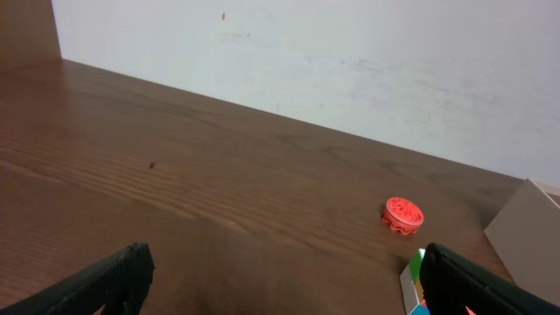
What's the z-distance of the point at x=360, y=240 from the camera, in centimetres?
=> ~35.3 cm.
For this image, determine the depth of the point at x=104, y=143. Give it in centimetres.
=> ~40.2 cm.
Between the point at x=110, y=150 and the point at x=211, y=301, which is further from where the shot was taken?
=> The point at x=110, y=150.
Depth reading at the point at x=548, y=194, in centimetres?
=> ~33.6 cm.
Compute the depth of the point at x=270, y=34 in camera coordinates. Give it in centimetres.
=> ~53.1 cm.
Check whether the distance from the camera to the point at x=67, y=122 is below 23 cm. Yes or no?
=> No.
